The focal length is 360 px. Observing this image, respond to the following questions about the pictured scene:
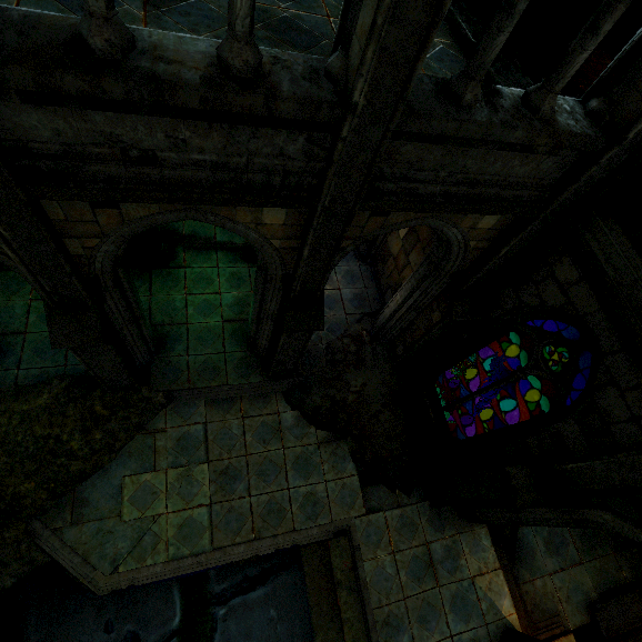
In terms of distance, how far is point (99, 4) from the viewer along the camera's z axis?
2454 mm

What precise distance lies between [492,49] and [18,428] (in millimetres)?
8978

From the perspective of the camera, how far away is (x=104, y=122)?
9.79 ft

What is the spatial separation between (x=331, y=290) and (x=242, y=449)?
4.67m

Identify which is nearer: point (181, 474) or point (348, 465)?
point (181, 474)

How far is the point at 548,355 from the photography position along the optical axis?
10.5m

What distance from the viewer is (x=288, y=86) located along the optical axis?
3.05 metres

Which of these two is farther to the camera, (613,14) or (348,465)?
(348,465)

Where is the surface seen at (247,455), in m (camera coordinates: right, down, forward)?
(-1.59, 2.89, 7.56)

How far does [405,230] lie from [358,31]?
20.3 feet

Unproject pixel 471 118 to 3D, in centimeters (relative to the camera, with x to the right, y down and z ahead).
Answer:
(148, -200, 355)

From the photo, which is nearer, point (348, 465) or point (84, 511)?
point (84, 511)

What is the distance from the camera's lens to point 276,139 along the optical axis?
11.3 feet

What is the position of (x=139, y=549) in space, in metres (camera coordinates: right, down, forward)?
(-3.31, 4.15, 6.36)

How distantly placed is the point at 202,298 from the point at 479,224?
6.35m

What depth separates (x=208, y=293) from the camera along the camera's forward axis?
348 inches

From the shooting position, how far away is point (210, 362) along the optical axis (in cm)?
807

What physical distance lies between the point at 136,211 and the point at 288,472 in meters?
5.96

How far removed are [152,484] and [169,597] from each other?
77.6 inches

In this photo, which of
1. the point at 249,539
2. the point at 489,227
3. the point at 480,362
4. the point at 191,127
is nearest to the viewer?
the point at 191,127

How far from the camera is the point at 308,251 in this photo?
15.2ft

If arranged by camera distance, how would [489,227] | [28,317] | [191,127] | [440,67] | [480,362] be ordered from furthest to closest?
[480,362] → [28,317] → [440,67] → [489,227] → [191,127]

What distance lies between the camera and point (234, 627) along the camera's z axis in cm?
641
